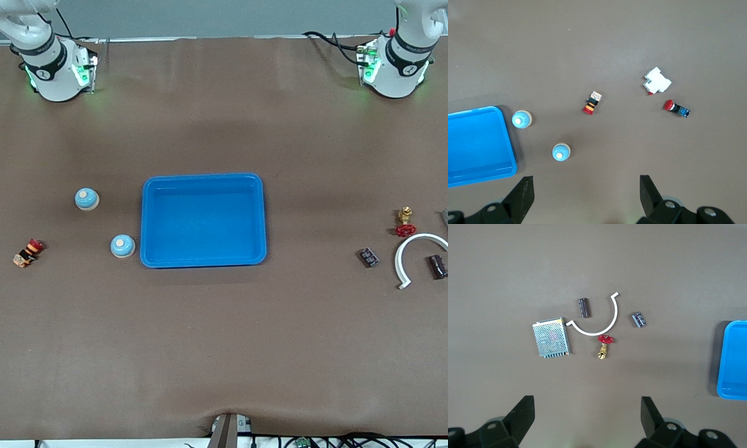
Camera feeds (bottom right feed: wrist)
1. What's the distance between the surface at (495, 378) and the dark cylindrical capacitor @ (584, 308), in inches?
about 16.8 inches
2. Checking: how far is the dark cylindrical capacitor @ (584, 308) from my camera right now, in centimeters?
about 58.9 centimeters
